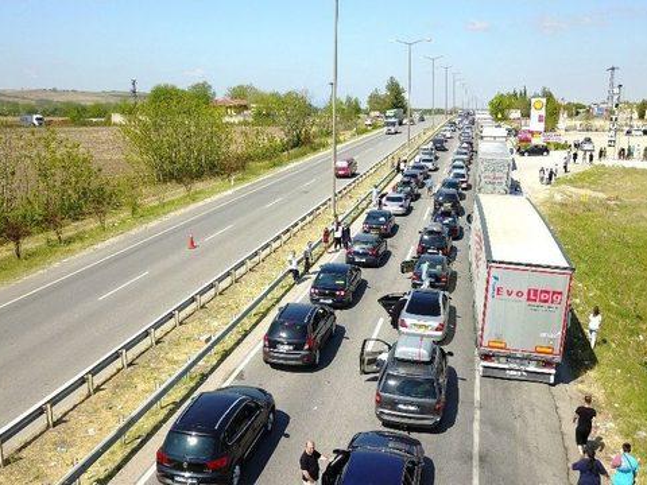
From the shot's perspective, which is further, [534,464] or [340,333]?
[340,333]

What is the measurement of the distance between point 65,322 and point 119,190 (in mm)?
25440

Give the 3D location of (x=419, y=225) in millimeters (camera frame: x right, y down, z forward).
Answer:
(5830, -1018, 35208)

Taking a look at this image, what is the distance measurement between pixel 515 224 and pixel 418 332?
5268mm

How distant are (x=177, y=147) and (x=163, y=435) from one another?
154 feet

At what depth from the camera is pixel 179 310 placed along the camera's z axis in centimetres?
2035

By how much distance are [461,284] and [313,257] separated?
24.7 ft

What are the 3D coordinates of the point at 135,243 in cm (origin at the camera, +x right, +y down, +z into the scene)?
(-1058, 4, 3377)

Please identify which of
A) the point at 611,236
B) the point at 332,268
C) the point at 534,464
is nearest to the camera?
the point at 534,464

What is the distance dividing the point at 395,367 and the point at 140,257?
64.4 feet

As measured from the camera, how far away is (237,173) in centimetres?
6244

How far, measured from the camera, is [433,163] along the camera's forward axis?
58587mm

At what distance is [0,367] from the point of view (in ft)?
59.7

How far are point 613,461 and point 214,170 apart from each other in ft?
178

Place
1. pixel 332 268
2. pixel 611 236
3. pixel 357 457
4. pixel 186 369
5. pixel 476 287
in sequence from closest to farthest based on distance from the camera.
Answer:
pixel 357 457 < pixel 186 369 < pixel 476 287 < pixel 332 268 < pixel 611 236

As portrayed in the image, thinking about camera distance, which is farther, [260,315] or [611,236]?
[611,236]

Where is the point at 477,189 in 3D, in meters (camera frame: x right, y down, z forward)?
(10.07, -3.47, 37.83)

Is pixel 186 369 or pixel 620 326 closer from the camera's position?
pixel 186 369

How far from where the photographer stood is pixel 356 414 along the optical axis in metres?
14.7

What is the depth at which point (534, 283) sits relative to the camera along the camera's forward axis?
50.5ft

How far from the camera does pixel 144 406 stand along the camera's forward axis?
13873mm

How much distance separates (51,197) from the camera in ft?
133

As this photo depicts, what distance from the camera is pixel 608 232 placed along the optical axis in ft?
112
